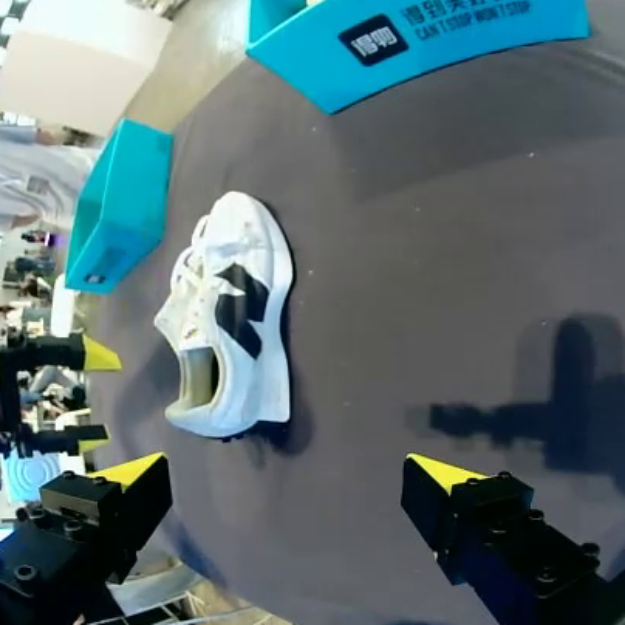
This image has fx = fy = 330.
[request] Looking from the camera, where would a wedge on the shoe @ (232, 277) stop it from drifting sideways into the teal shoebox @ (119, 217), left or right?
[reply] Left
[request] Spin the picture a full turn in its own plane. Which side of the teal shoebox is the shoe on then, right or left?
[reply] Right
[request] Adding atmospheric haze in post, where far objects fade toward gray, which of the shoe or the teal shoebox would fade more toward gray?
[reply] The teal shoebox
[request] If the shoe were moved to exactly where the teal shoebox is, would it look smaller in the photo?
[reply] Yes
